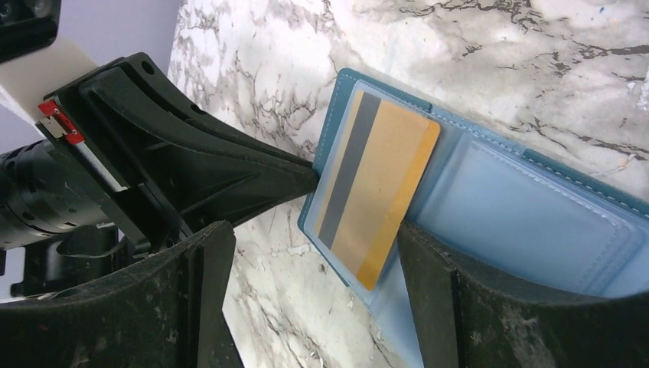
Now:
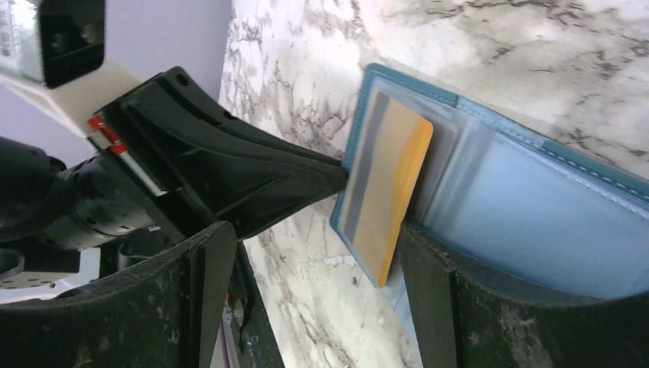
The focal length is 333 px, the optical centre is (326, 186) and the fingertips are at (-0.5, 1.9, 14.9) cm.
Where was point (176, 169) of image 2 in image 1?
[139, 163]
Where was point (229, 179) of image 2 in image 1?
[196, 175]
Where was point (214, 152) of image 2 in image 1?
[184, 148]
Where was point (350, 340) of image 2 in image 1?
[317, 327]
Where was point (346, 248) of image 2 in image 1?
[312, 243]
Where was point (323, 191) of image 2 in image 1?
[292, 191]
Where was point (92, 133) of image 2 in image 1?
[44, 119]
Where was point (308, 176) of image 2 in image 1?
[278, 176]
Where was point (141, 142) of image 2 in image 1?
[102, 132]
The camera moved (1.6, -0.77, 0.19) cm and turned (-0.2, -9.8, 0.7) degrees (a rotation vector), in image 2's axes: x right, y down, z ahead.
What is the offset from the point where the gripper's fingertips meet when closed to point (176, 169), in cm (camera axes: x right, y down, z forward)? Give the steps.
In image 1: (139, 163)
Lens distortion: small
Corrected for the turn = (139, 163) rotated by (0.2, 9.8, -0.7) degrees = (208, 165)
Shift in x = 208 - 176 = 32 px
Pixels from centre = 208 - 326 = -118 px
Depth = (focal length * move right - pixels from centre * move ahead) / shift = (333 * 1.6 - (-118) * 0.19) / 32 = (532.8 - (-22.42)) / 32 = 555.22 / 32 = 17.4 cm
Right of the camera = (x - centre x) * depth / focal length = (176 - 326) * 17.4 / 333 = -7.8 cm
Down from the camera = (y - centre y) * depth / focal length = (169 - 186) * 17.4 / 333 = -0.9 cm
From the fingertips = (right, down, depth) - fingertips = (-7.8, -0.9, 17.4) - (-0.5, 1.9, 14.9) = (-7.3, -2.8, 2.5) cm
If I closed now, would that point be between the fingertips? no
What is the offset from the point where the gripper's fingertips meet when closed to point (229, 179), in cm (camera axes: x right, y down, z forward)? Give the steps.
In image 1: (196, 175)
Lens distortion: small
Corrected for the turn = (196, 175) rotated by (0.2, 9.8, -0.7) degrees = (258, 176)
Shift in x = 258 - 229 = 29 px
Pixels from centre = 258 - 326 = -68 px
Depth = (focal length * move right - pixels from centre * move ahead) / shift = (333 * 1.6 - (-68) * 0.19) / 29 = (532.8 - (-12.92)) / 29 = 545.72 / 29 = 18.8 cm
Right of the camera = (x - centre x) * depth / focal length = (229 - 326) * 18.8 / 333 = -5.5 cm
Down from the camera = (y - centre y) * depth / focal length = (179 - 186) * 18.8 / 333 = -0.4 cm
From the fingertips = (right, down, depth) - fingertips = (-5.5, -0.4, 18.8) - (-0.5, 1.9, 14.9) = (-5.0, -2.3, 3.9) cm
If I closed now, would that point be between the fingertips? no
